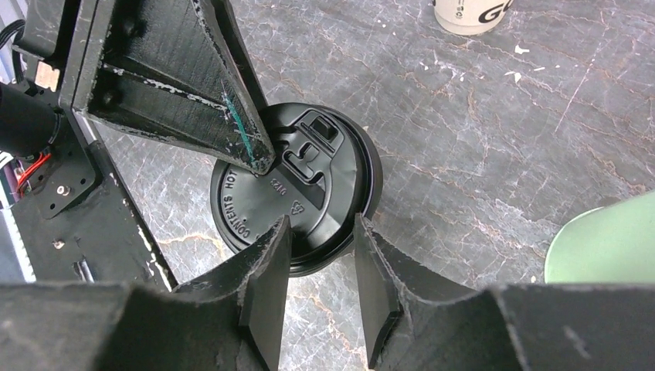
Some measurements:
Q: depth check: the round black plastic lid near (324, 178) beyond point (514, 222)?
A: No.
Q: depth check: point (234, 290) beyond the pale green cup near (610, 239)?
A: No.
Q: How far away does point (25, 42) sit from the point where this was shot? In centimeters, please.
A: It's 11.9 centimeters away.
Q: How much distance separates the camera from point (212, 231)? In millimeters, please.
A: I'd estimate 297 millimeters.
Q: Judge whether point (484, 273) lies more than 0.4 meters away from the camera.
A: No.
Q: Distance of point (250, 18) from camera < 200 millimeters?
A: No.
